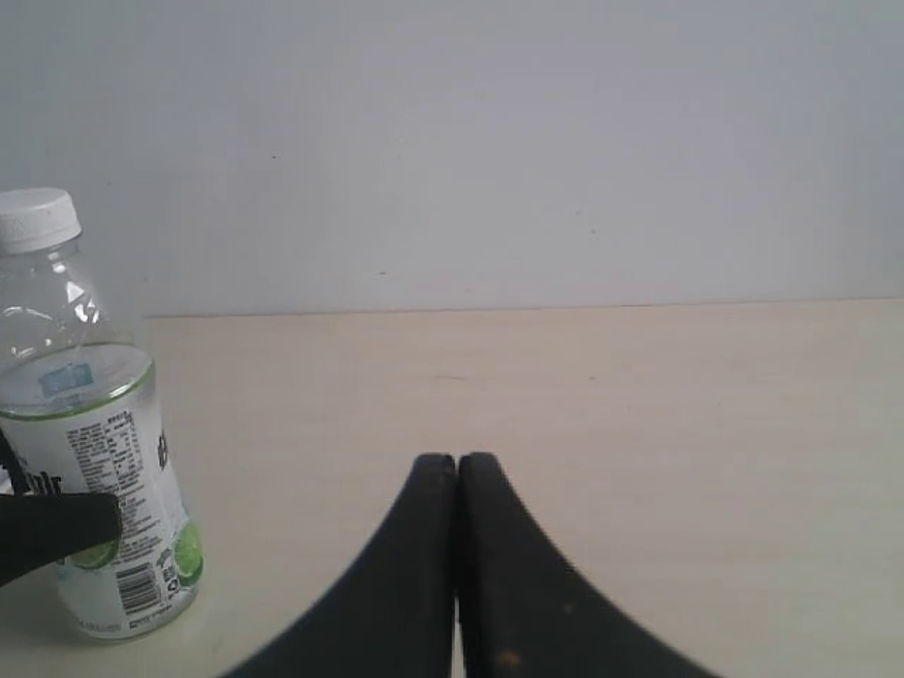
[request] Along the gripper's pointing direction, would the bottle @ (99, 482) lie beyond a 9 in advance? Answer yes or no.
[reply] No
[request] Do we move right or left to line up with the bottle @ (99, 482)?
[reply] Left
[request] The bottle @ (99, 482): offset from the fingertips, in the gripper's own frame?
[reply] 6.4 in to the left / 4.5 in down / 7.1 in forward
